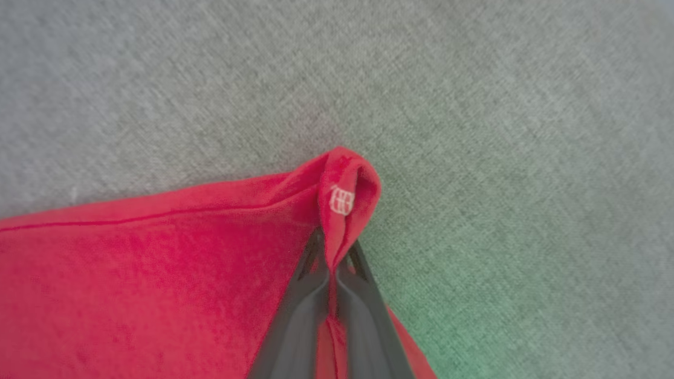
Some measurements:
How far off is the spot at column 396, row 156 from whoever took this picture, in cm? I'd say 10.0 cm.
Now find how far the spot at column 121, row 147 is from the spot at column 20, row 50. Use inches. The distance is about 1.7 in.
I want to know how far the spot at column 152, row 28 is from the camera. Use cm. It's 8.5 cm away.
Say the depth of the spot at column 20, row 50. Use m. Close to 0.085 m.
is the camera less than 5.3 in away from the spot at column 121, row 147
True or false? true
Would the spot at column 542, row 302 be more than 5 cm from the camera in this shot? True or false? true
